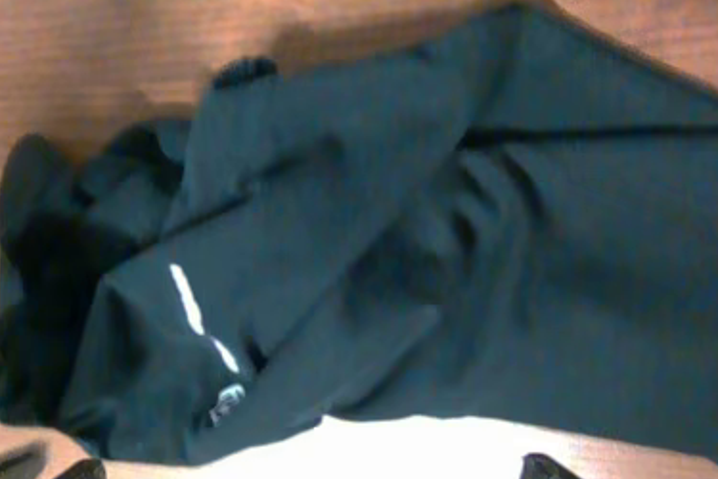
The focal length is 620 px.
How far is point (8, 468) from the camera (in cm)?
25.1
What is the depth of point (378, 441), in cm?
30.3
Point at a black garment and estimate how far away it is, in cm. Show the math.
Pixel: (477, 225)
Endpoints: (457, 415), (519, 7)
Apparent size = sqrt((519 - 457)^2 + (415 - 7)^2) = 413 px
Physical size ≈ 17.5 cm
Depth = focal length * physical size / apparent size = 620 * 17.5 / 413 = 26.3 cm
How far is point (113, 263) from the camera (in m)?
0.313
